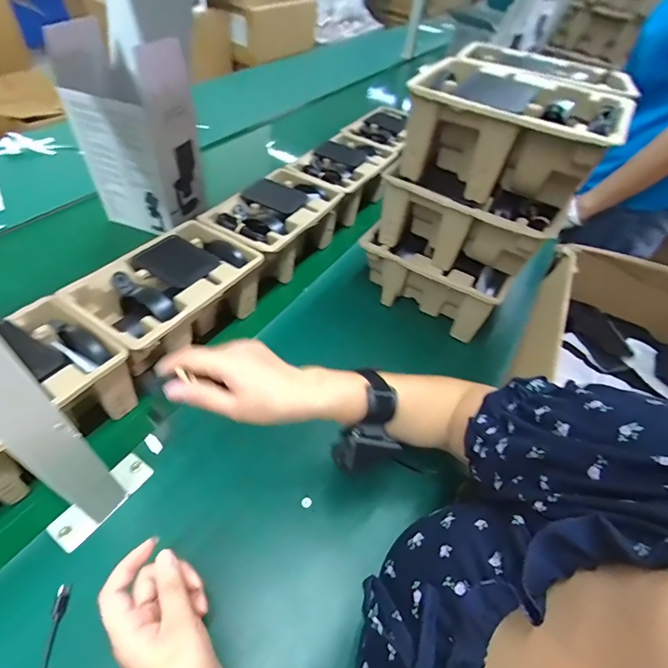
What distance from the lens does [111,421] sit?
0.485 metres

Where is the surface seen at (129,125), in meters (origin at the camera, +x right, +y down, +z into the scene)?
(-0.316, -0.322, 0.599)

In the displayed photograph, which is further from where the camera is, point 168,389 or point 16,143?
point 16,143

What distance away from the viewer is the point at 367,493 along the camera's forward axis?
43.4cm

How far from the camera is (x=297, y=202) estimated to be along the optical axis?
68.4 cm

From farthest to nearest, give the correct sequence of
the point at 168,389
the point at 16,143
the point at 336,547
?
the point at 16,143 > the point at 336,547 > the point at 168,389

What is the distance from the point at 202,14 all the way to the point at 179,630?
91.47 inches

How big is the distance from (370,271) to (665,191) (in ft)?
1.942

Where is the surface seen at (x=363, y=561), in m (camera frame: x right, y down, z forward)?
(0.031, 0.241, 0.410)

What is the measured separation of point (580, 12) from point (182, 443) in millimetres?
1929

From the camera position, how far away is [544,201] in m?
0.496

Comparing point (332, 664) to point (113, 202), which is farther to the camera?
point (113, 202)

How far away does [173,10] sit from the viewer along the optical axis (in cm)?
60.8

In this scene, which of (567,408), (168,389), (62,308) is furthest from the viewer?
(62,308)

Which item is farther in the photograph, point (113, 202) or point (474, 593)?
point (113, 202)

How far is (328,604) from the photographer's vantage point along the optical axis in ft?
1.289

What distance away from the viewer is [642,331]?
31.72 inches

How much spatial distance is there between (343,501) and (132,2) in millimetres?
808

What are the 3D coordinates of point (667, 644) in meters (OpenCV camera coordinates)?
(0.132, 0.123, 0.153)

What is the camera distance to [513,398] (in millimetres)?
328

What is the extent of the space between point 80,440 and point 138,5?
0.683 meters

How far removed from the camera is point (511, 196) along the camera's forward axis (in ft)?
1.712

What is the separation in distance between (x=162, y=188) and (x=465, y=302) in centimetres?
53.3
